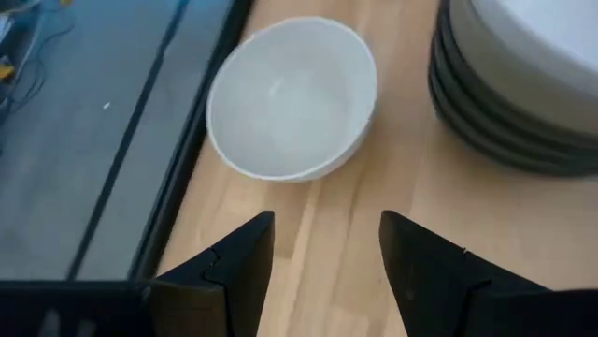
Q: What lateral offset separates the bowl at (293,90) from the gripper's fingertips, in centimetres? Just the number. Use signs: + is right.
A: -2.0
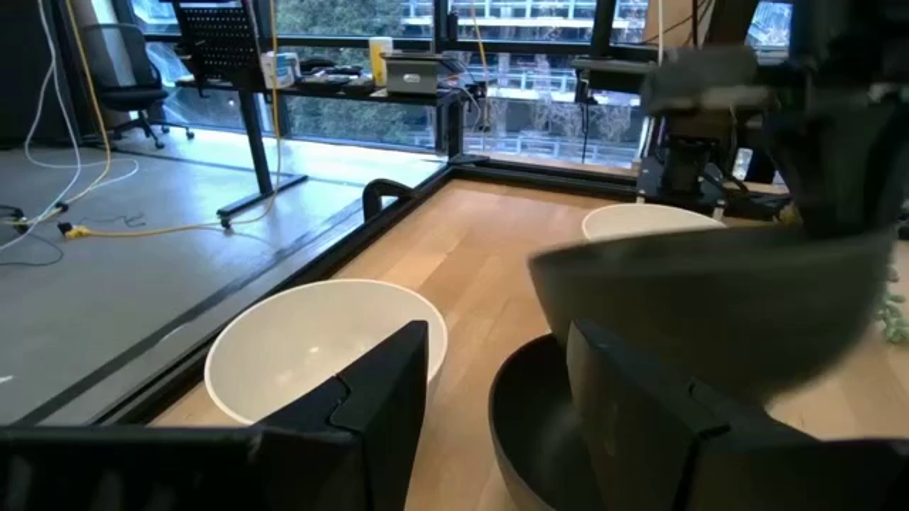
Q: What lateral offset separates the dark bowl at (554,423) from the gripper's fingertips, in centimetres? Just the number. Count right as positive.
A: +5.1
